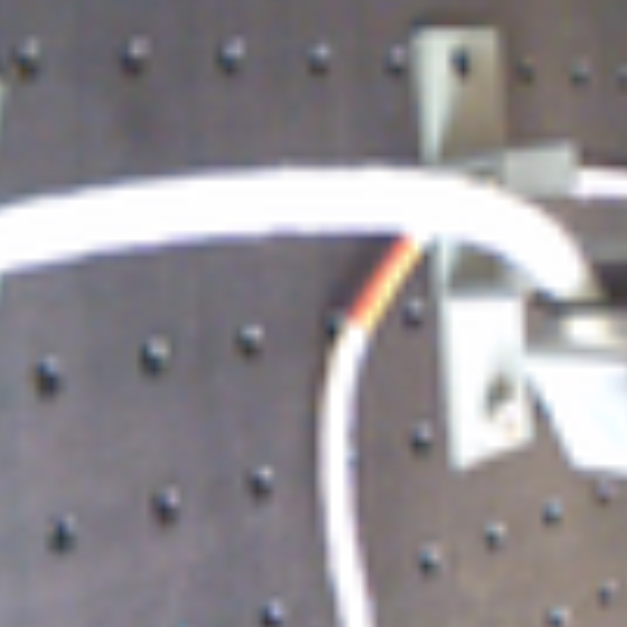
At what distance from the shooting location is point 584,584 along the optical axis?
294 mm

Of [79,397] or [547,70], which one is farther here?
[547,70]

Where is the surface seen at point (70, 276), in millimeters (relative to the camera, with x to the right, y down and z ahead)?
(-51, -6, 202)

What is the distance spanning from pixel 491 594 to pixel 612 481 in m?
0.059

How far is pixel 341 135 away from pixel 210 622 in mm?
95

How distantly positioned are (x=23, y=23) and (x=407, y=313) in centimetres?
11.6

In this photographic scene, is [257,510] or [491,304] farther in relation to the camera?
[491,304]

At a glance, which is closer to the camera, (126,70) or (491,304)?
(126,70)

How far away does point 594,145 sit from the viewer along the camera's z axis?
300mm

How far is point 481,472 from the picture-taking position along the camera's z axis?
0.268 m

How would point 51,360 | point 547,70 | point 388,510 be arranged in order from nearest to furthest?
point 51,360
point 388,510
point 547,70

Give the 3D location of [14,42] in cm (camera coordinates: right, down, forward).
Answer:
(-6.2, -4.2, 19.6)

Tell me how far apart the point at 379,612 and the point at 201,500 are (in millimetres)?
57

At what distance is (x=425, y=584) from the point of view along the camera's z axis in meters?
0.256

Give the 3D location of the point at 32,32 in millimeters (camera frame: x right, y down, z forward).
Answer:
(-59, -44, 198)

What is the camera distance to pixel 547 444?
0.284 m

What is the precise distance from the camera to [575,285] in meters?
0.134

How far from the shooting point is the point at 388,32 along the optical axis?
0.828 ft

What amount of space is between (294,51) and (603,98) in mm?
119

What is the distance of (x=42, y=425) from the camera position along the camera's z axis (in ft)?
0.650

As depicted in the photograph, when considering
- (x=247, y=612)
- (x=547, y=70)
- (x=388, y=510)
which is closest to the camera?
(x=247, y=612)

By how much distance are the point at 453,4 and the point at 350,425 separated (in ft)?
0.305

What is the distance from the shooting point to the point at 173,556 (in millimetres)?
215
